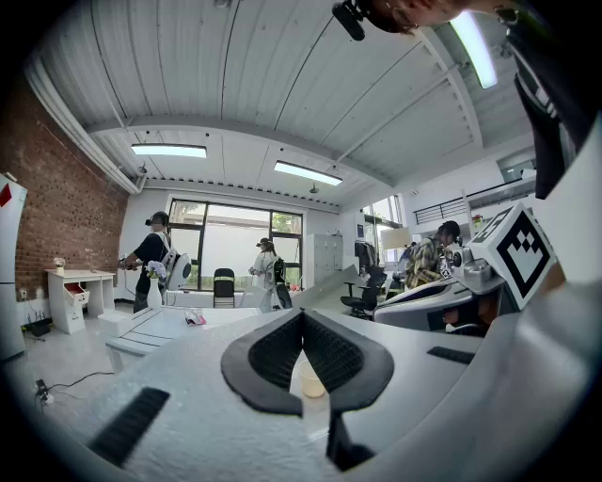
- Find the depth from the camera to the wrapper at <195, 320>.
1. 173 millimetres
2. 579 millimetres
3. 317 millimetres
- 2.
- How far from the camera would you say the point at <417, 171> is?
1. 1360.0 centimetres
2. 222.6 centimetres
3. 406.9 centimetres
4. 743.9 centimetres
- 2.
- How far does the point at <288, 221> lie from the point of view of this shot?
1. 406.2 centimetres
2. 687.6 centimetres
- 1.
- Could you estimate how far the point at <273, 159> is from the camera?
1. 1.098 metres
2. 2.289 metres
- 2.
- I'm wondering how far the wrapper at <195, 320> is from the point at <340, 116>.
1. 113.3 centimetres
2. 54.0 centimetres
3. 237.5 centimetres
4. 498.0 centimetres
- 3.
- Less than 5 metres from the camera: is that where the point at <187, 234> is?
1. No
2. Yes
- 2.
